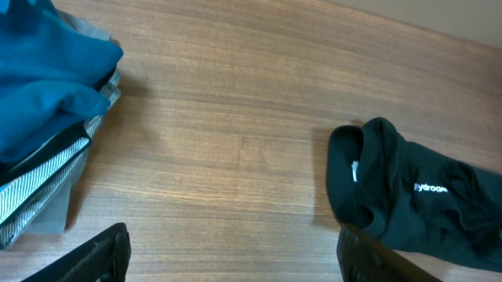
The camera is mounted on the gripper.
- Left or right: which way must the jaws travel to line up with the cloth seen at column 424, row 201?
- Right.
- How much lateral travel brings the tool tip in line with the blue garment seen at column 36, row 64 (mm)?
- 165 mm left.
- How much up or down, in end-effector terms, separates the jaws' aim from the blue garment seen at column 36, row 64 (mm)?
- 30 mm up.
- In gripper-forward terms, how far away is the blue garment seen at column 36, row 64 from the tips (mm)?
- 158 mm.
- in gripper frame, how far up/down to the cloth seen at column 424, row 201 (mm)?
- 181 mm down.
